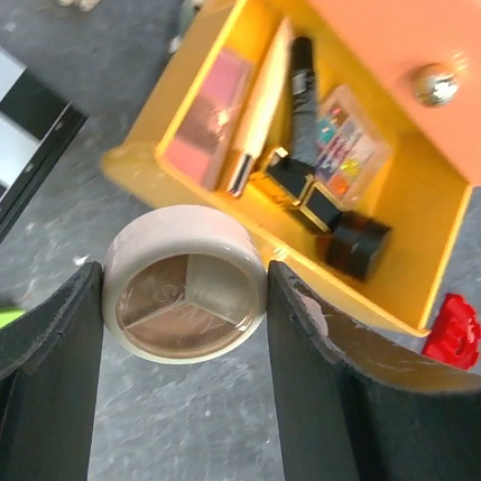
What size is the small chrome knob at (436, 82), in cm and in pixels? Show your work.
Physical size ≈ 2.1 cm
Edge pixels: (436, 64), (436, 105)
Size in pixels = 105 − 64 = 41 px
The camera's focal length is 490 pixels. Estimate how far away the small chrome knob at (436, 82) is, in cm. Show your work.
Distance = focal length × physical size / size in pixels = 490 × 2.1 / 41 = 25.1 cm
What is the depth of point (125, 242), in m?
0.137
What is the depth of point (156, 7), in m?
0.403
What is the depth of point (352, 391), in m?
0.065
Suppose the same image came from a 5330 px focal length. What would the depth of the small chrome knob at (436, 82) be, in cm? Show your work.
Distance = focal length × physical size / size in pixels = 5330 × 2.1 / 41 = 273.0 cm
